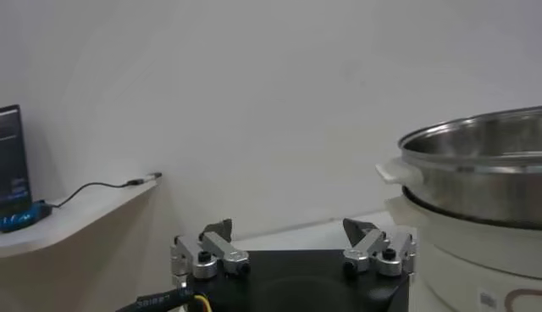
Which is more close to camera, the surface at (x=124, y=48) or the surface at (x=102, y=287)?
Options: the surface at (x=102, y=287) | the surface at (x=124, y=48)
Answer: the surface at (x=124, y=48)
Is the surface at (x=404, y=117) more than 900mm from where the picture was taken?
Options: Yes | No
Answer: No
Between the surface at (x=337, y=218) and the surface at (x=488, y=168), what's closest to the camera?
Options: the surface at (x=488, y=168) | the surface at (x=337, y=218)
Answer: the surface at (x=488, y=168)
Please report the distance between the lens and the surface at (x=145, y=232).
Options: 746mm | 1577mm
Answer: 746mm
Determine whether the surface at (x=434, y=103) is located at a distance greater than 500mm from the camera.
Options: No | Yes
Answer: Yes
